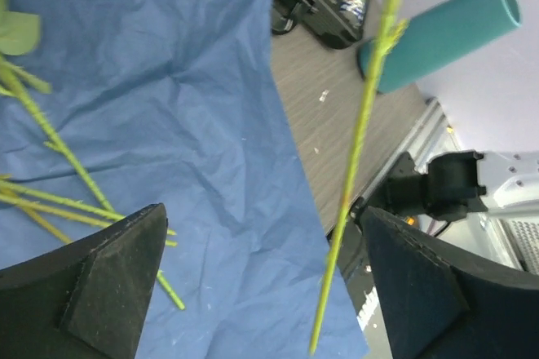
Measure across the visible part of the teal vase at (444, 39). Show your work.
Real size ≈ 8.2 cm
Edges: (429, 9), (454, 59)
Size in pixels = √((454 - 429)² + (59 - 9)²) = 56 px
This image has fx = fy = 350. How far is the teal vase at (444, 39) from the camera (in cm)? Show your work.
Depth = focal length × real size / size in pixels = 350 × 8.2 / 56 = 51.2 cm
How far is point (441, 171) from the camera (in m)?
0.478
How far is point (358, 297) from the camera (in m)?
0.479
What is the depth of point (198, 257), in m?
0.348
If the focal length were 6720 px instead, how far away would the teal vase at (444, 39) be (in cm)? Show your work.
Depth = focal length × real size / size in pixels = 6720 × 8.2 / 56 = 984.0 cm
